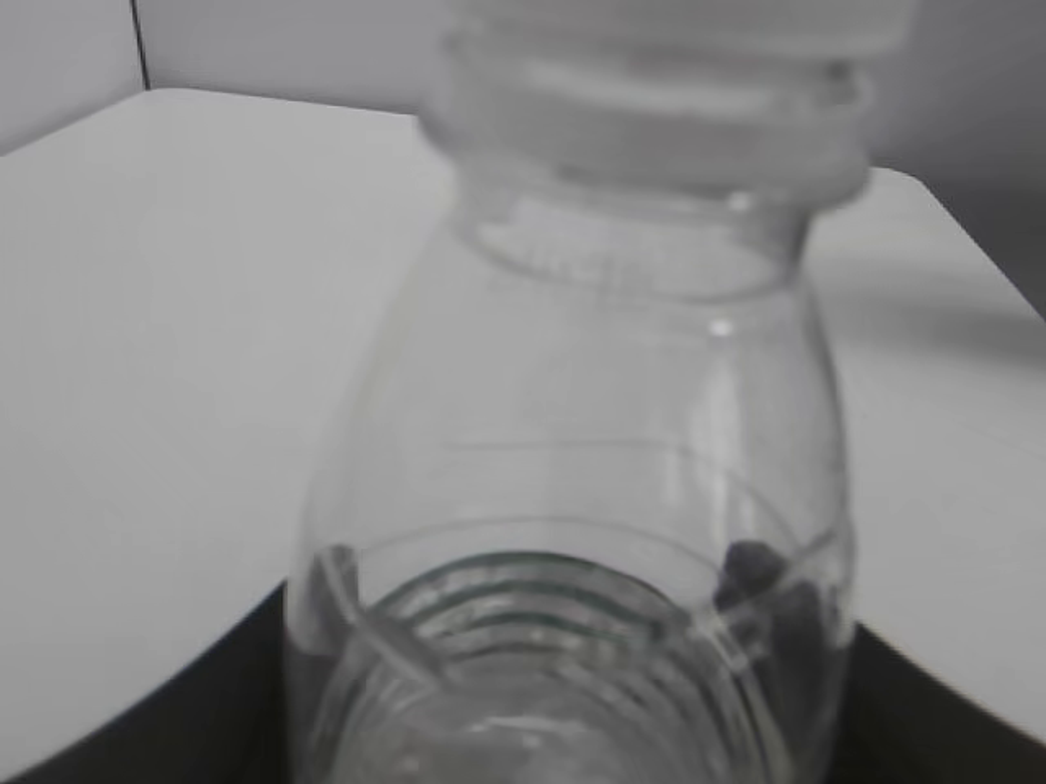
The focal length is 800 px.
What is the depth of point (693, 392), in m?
0.320
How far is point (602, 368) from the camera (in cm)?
32.6
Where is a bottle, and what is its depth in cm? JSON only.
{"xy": [572, 474], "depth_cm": 26.6}
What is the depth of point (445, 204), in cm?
46.8
